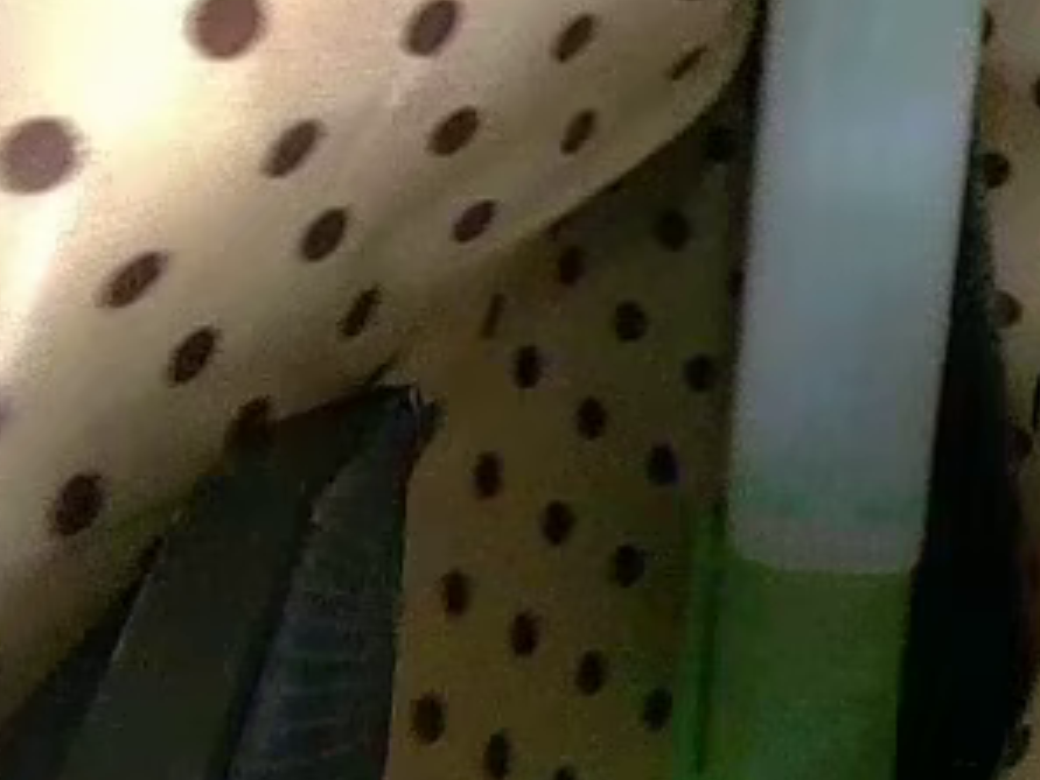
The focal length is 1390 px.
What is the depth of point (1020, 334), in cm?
12.7
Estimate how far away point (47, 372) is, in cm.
7.2
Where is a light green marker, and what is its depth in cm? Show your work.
Position in the image: (831, 274)
Endpoints: (752, 193), (960, 217)
Apparent size = √((960 - 752)² + (217 - 193)²) = 209 px
Physical size ≈ 1.7 cm
Distance = focal length · physical size / apparent size = 1390 · 1.7 / 209 = 11.3 cm
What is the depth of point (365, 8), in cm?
7.4
